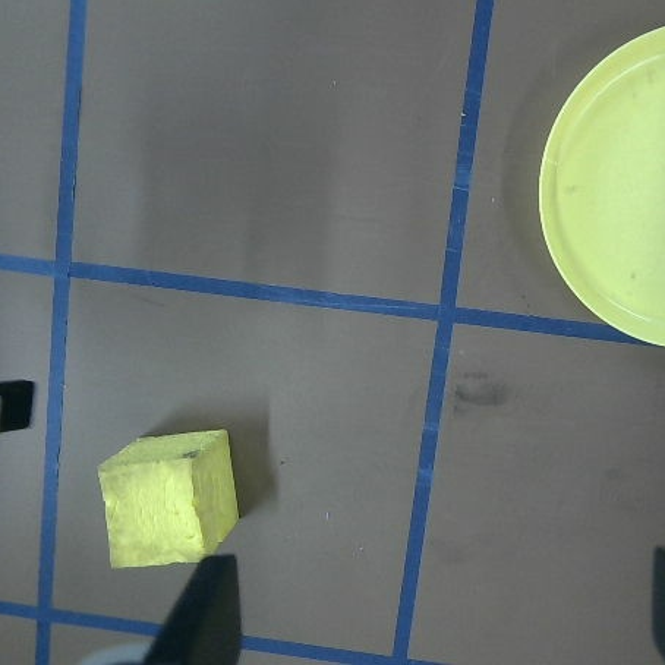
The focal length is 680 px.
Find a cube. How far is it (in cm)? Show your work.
Pixel: (167, 485)
Endpoints: (106, 507), (235, 490)
Size in pixels = √((235 − 106)² + (507 − 490)²) = 130 px
Physical size ≈ 7.8 cm
Depth = focal length × physical size / size in pixels = 680 × 7.8 / 130 = 40.8 cm
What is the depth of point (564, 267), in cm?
40.0
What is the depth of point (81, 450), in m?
0.45
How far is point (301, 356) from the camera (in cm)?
42.8
